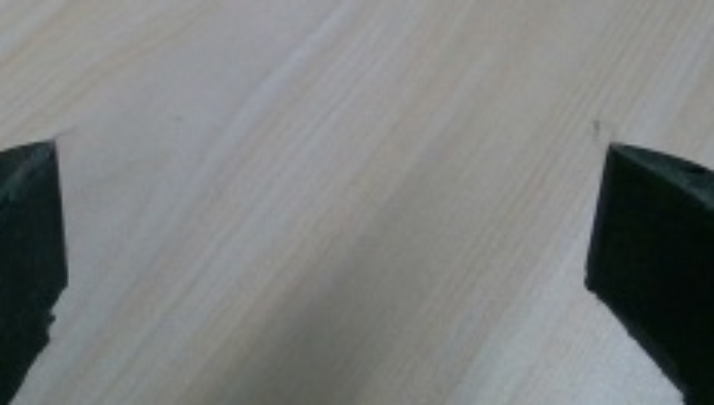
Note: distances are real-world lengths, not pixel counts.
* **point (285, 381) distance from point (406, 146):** 7 cm
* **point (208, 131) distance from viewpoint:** 17 cm
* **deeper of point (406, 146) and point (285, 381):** Point (406, 146)
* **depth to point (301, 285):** 16 cm
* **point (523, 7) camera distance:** 20 cm
